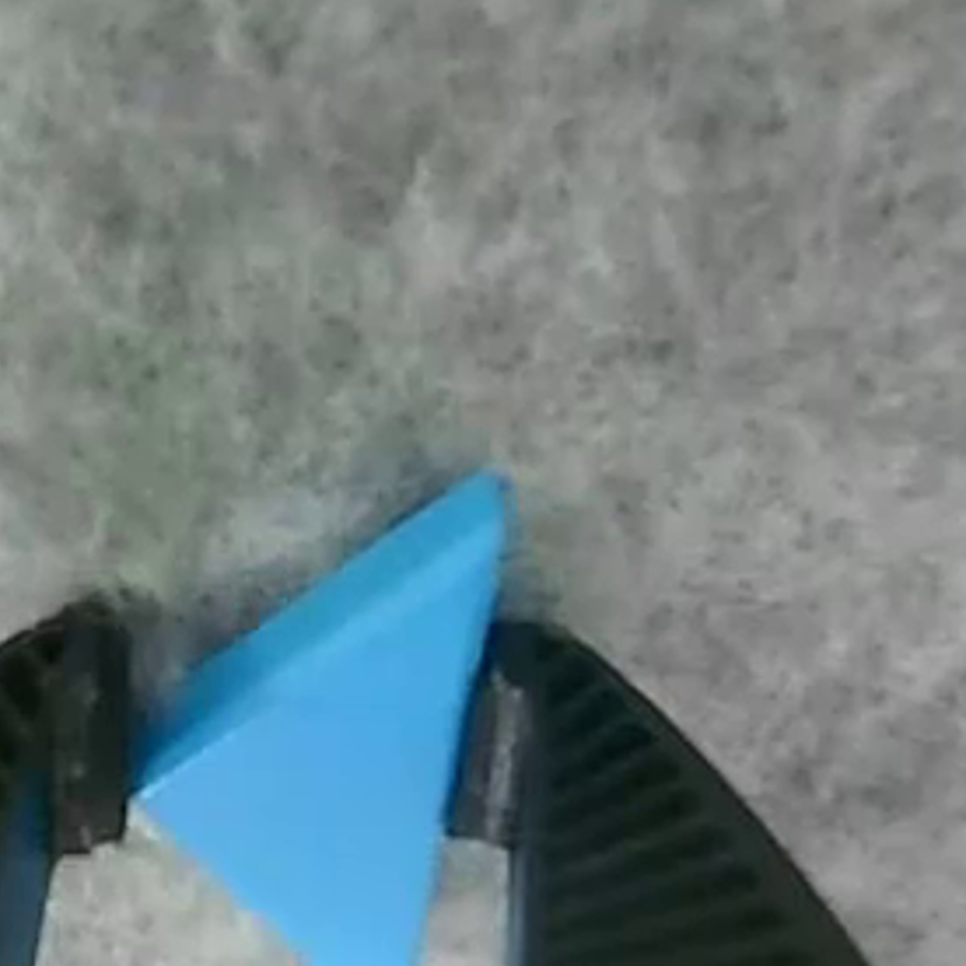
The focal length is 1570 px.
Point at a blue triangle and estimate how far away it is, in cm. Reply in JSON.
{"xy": [320, 757], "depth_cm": 10.9}
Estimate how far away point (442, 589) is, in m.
0.10
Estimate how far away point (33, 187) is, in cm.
9.7
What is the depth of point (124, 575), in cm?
10.9
